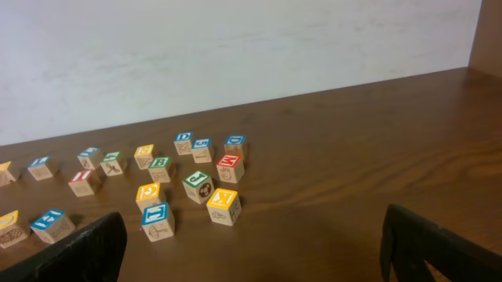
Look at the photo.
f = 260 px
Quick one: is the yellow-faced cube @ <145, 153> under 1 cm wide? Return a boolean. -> False
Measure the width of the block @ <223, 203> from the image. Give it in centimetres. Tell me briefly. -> 4.3 cm wide.
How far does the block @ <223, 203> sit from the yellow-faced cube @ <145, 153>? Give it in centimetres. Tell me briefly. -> Somewhere around 20.4 cm.
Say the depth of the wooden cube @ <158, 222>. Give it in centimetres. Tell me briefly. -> 29.3 cm, roughly.
